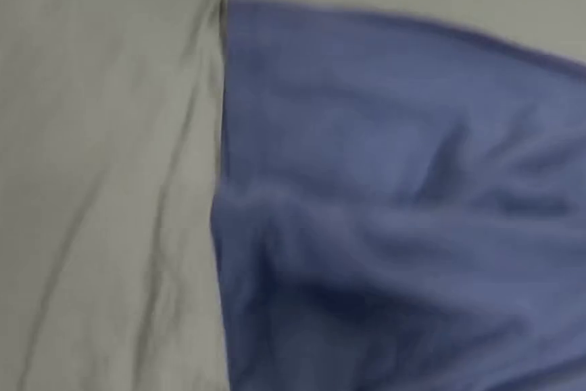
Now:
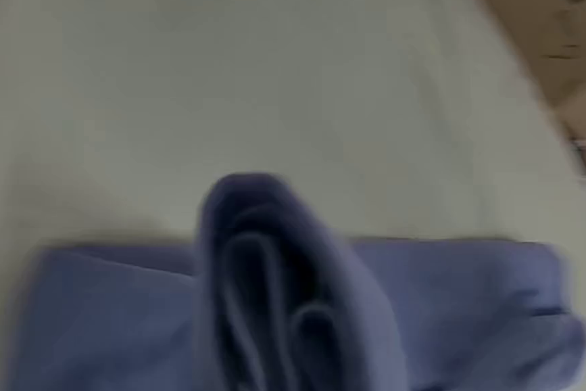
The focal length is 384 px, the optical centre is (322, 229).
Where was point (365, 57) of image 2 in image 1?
[540, 18]
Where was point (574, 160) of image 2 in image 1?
out of view
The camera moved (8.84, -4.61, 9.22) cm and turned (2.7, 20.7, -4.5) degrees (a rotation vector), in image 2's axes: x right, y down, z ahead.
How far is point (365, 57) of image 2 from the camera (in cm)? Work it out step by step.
Match in image 1: (540, 18)
Lens distortion: too large to triangulate
Estimated depth ≈ 36.1 cm
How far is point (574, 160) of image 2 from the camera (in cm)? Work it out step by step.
Match in image 1: out of view, so can't triangulate
Estimated depth ≈ 77.6 cm
